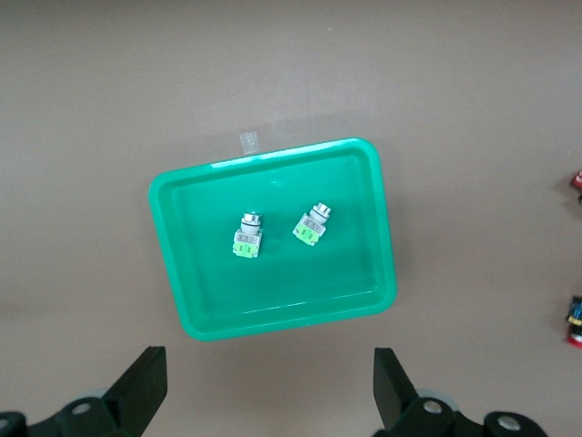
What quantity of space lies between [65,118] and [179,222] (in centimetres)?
22.3

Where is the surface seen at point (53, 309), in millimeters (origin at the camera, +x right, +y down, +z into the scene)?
(-393, 143, 570)

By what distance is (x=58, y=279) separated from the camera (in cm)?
56.0

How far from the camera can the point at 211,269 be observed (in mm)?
555

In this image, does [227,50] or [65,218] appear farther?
[65,218]

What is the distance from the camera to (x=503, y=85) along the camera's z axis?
501 millimetres

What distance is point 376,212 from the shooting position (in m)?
0.509

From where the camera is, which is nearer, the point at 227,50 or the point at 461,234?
the point at 227,50

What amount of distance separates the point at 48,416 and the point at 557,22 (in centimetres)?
100.7

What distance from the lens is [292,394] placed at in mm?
595

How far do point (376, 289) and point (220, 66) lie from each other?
406 mm

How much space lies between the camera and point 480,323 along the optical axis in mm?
569

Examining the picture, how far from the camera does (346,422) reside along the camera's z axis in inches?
23.80

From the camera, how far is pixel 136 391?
0.122 meters

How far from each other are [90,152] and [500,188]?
61.8cm

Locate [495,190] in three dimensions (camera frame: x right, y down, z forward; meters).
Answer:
(0.304, -0.048, 0.529)
